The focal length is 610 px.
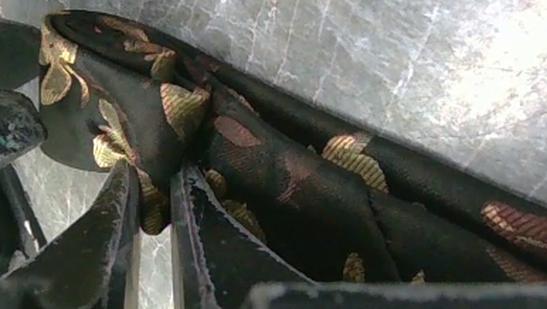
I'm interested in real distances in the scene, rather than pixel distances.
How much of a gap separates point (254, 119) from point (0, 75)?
0.09m

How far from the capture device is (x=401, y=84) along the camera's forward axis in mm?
112

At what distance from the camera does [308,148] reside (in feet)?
0.40

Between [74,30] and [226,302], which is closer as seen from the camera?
[226,302]

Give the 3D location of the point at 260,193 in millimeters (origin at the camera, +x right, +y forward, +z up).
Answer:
(-3, 121, -7)

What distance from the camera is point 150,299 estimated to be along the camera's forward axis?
7.09 inches

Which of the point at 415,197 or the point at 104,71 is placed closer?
the point at 415,197

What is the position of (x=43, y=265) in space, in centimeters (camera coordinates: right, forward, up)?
(-3.2, 8.1, -1.5)

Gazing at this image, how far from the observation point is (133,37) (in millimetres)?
145

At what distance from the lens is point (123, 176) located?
127mm

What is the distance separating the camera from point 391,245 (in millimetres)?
105

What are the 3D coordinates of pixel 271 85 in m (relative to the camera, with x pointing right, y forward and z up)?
(-0.001, 0.132, 0.015)

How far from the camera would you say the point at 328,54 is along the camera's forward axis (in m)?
0.12

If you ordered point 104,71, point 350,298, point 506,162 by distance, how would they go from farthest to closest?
point 104,71 → point 506,162 → point 350,298

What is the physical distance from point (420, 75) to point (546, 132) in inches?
0.84

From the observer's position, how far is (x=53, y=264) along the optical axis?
8.2 cm

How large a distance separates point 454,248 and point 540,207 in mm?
14

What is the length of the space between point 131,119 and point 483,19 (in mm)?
71

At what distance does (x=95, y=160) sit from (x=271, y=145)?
0.05 m

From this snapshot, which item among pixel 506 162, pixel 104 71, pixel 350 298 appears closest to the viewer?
pixel 350 298

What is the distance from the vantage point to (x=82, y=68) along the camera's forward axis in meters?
0.14
